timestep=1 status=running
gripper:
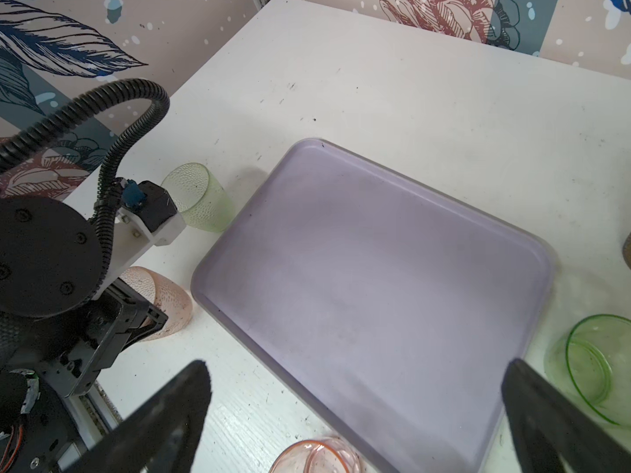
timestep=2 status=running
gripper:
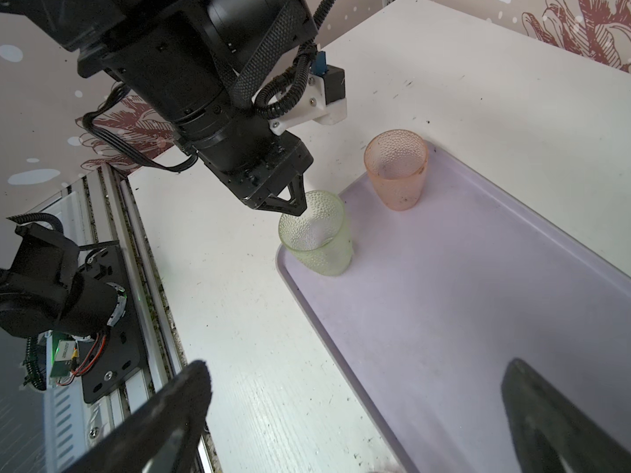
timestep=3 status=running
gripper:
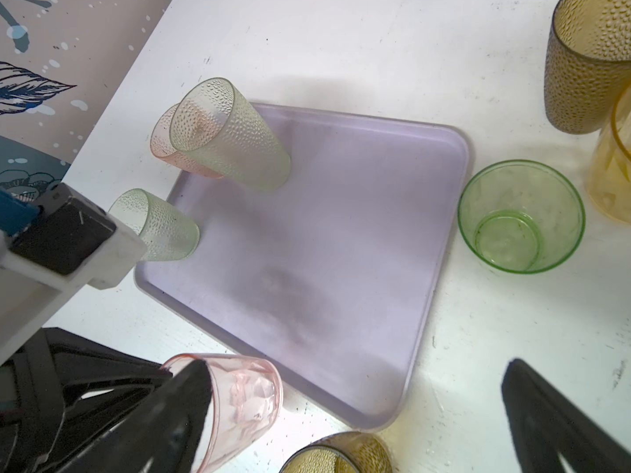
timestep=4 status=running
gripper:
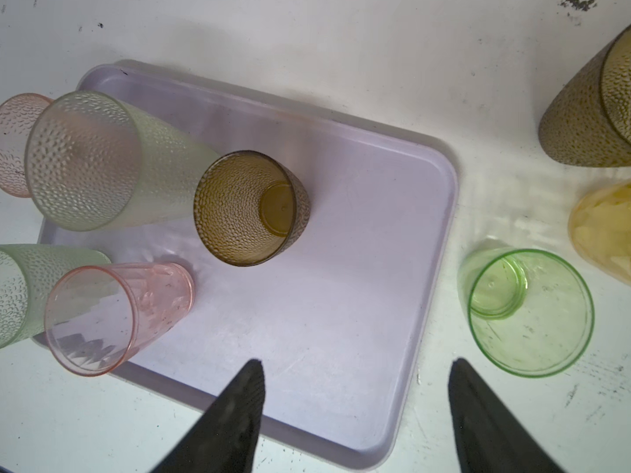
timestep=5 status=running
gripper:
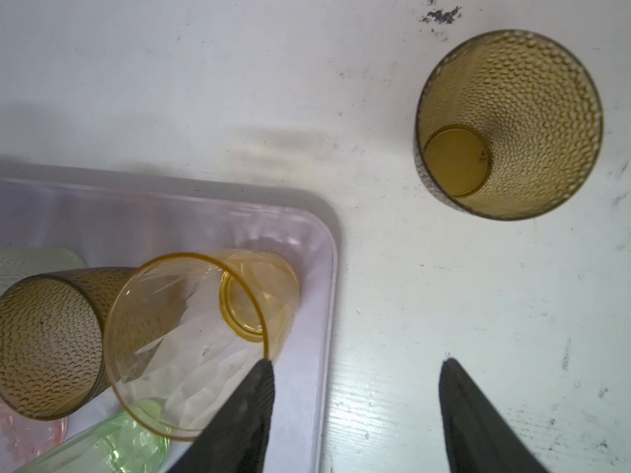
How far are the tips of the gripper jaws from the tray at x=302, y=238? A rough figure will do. Around 14 centimeters.
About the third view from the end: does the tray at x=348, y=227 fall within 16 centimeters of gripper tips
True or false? False.
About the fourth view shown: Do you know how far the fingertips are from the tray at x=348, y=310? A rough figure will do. Around 18 centimeters.
